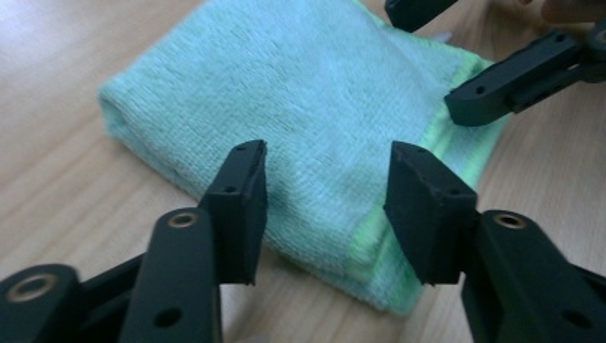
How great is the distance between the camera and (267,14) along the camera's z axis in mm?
133

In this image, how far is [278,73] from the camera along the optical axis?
0.397ft

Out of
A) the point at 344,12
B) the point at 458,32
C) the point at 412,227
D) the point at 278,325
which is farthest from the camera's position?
the point at 458,32

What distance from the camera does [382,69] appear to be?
13.0 centimetres

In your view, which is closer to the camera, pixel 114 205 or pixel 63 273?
pixel 63 273

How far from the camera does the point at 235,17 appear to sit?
12.5 centimetres

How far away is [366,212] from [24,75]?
155 mm

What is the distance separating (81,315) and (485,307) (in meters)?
0.076

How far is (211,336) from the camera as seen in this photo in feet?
0.150

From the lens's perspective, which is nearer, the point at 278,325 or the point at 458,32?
the point at 278,325

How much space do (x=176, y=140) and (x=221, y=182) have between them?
34 mm

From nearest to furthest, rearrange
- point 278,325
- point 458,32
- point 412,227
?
point 412,227, point 278,325, point 458,32

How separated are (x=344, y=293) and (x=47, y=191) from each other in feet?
0.364

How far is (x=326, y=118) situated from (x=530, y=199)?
0.094m

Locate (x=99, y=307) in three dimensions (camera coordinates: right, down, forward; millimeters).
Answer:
(-39, 26, 61)

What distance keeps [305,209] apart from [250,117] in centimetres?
3.7

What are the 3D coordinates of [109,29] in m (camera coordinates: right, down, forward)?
(-0.094, -0.069, 0.158)

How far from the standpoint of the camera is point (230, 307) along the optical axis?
103 mm

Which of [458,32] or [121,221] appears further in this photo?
[458,32]

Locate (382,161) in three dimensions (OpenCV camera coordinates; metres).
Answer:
(0.027, -0.003, 0.109)

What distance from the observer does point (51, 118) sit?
0.131m

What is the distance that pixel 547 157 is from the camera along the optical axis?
0.476 feet

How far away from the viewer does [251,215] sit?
0.254 ft
